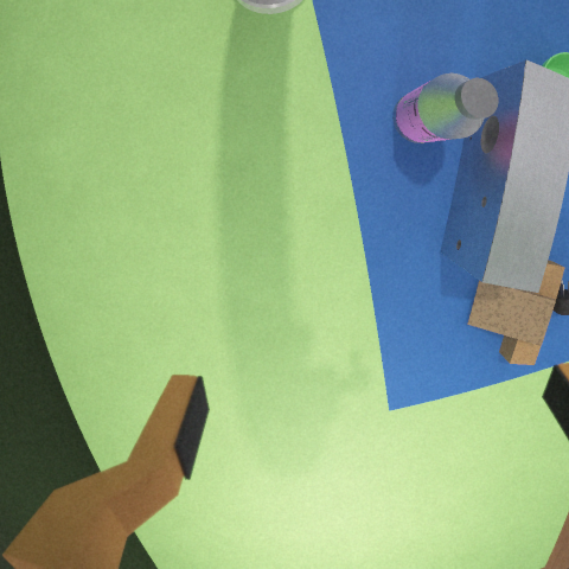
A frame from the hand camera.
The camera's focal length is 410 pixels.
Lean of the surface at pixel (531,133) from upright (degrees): 90
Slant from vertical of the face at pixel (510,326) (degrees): 60
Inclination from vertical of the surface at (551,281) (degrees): 90
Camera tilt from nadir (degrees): 17
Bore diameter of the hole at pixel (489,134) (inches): 1.5
